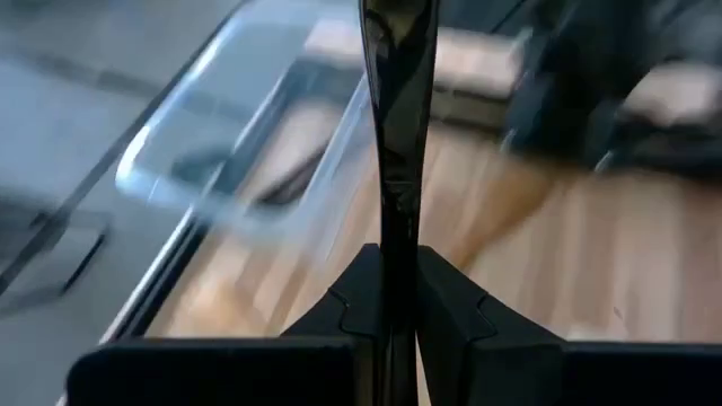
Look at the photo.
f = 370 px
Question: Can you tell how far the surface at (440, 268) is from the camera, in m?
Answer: 0.089

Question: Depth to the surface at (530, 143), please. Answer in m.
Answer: 0.446

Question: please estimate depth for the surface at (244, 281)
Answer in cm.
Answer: 41.2

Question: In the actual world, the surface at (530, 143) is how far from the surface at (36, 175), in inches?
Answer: 84.1

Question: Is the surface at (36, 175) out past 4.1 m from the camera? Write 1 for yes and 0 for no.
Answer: 0

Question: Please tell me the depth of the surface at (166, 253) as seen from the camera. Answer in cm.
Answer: 42.8

